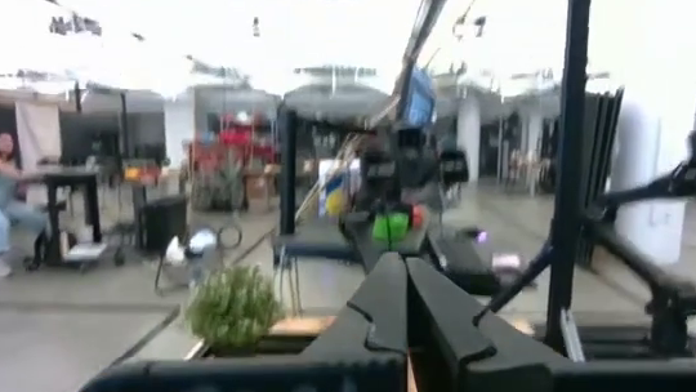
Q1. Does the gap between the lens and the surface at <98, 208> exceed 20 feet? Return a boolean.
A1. false

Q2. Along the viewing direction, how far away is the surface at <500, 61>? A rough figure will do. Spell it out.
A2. fourteen feet

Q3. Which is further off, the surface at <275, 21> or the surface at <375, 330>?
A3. the surface at <275, 21>

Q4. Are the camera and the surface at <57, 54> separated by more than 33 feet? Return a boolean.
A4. false

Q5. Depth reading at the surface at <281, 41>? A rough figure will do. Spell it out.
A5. fourteen feet

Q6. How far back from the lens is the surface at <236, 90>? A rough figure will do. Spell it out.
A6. fifteen feet

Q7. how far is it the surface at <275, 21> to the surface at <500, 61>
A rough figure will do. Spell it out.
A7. eight feet

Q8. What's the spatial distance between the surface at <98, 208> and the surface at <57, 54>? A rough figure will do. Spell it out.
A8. five feet

